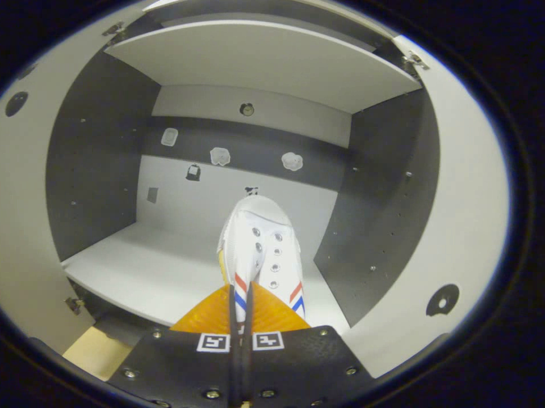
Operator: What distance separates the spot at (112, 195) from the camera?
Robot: 27.9 centimetres
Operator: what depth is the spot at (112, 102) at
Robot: 18.9 centimetres
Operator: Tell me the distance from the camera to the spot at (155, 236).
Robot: 35.8 centimetres
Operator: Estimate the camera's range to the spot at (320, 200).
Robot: 42.8 centimetres
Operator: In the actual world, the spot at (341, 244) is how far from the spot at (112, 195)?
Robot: 49.9 centimetres
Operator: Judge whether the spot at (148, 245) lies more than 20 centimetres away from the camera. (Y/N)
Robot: Y
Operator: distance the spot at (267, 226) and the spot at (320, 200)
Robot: 29.0 centimetres
